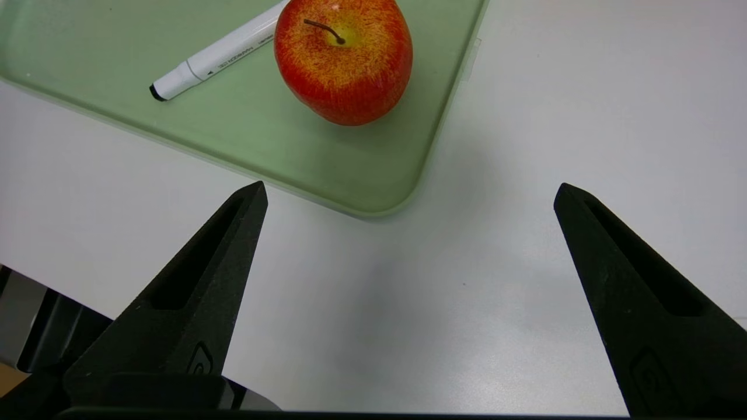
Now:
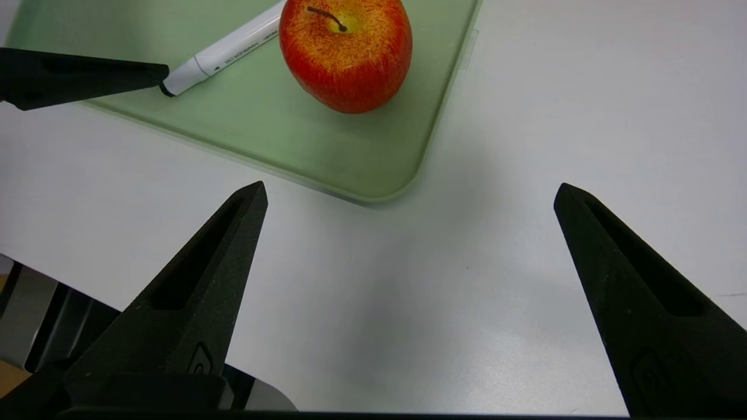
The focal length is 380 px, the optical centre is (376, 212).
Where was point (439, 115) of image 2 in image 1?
[439, 128]
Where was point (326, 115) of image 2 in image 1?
[323, 124]
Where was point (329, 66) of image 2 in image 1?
[326, 82]
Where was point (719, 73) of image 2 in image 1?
[726, 91]
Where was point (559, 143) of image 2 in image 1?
[561, 159]
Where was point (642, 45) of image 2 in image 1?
[648, 60]
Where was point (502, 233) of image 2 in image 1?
[500, 250]
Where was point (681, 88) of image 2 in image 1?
[687, 105]
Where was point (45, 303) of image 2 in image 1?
[35, 308]
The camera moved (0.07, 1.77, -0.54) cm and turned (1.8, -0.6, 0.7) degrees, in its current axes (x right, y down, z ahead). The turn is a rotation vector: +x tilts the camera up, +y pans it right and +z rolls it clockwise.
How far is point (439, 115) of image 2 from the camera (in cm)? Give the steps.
In image 1: (439, 128)
Lens distortion: small
Corrected for the turn = (439, 128) rotated by (-1.8, 0.6, -0.7) degrees = (442, 140)
Parallax in y = 140 - 115 = 25 px
Pixels from centre = 140 - 212 = -72 px
Depth = (focal length * move down - pixels from centre * move ahead) / parallax = (380 * 1.77 - (-72) * (-0.54)) / 25 = (672.6 - 38.88) / 25 = 633.72 / 25 = 25.3 cm
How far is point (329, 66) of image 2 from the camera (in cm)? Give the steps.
In image 1: (326, 82)
Lens distortion: small
Corrected for the turn = (326, 82) rotated by (-1.8, 0.6, -0.7) degrees = (329, 96)
Parallax in y = 96 - 66 = 30 px
Pixels from centre = 96 - 212 = -116 px
Depth = (focal length * move down - pixels from centre * move ahead) / parallax = (380 * 1.77 - (-116) * (-0.54)) / 30 = (672.6 - 62.64) / 30 = 609.96 / 30 = 20.3 cm
